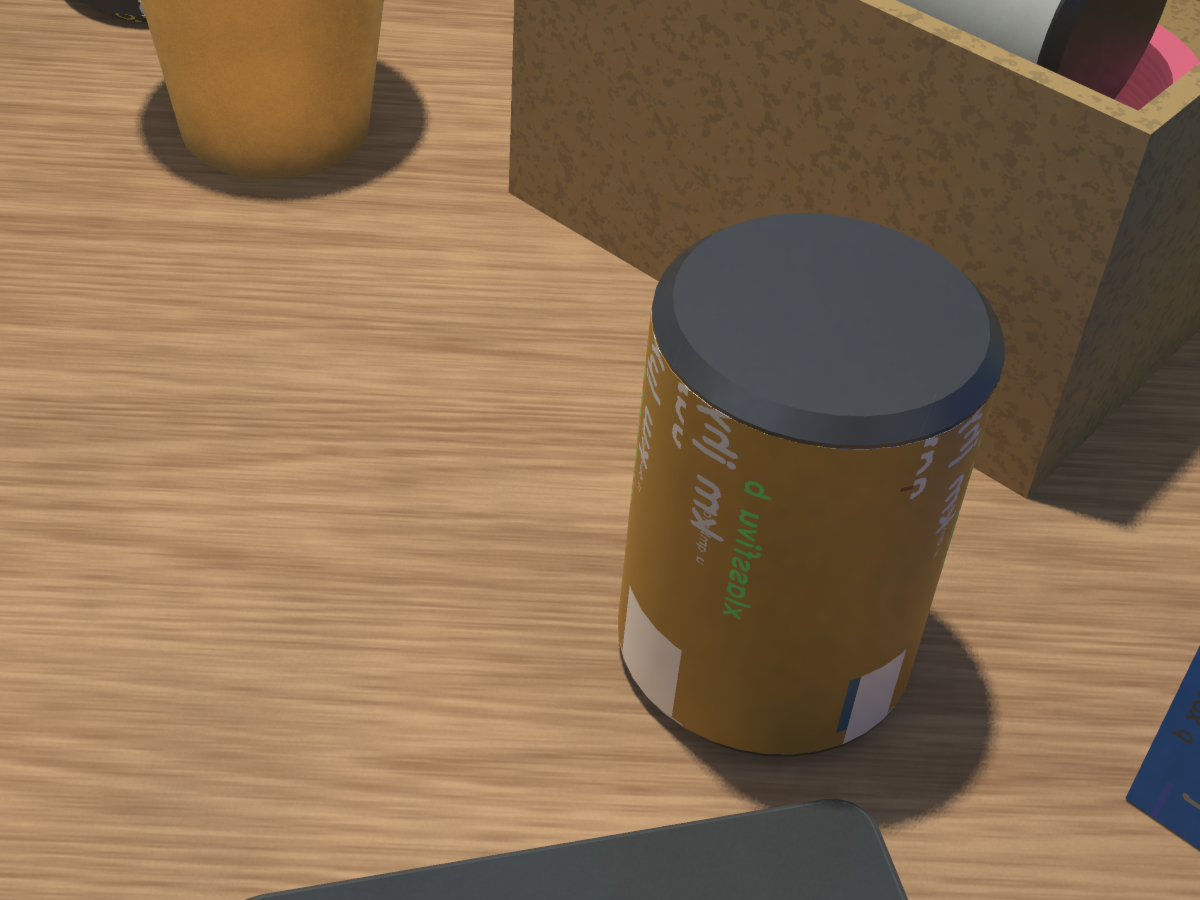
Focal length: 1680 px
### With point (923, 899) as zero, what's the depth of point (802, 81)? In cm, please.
Behind point (923, 899), at a greater camera distance, sits point (802, 81), by 7.3 cm.

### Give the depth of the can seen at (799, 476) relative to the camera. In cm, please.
The distance from the camera to the can seen at (799, 476) is 33.2 cm.

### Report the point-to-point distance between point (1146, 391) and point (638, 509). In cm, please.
The Euclidean distance from point (1146, 391) to point (638, 509) measures 20.3 cm.

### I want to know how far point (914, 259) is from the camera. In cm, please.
The camera is separated from point (914, 259) by 36.2 cm.

